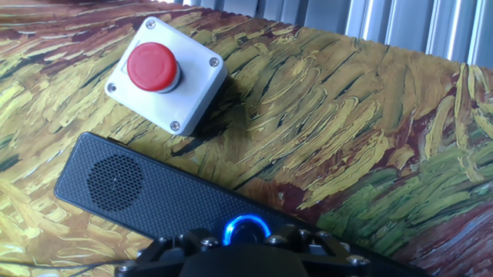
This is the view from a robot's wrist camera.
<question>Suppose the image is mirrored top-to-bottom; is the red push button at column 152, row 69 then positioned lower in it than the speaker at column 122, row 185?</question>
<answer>yes</answer>
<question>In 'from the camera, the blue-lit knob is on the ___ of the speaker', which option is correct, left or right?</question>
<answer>right</answer>
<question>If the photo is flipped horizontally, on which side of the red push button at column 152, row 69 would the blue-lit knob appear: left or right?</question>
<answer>left</answer>
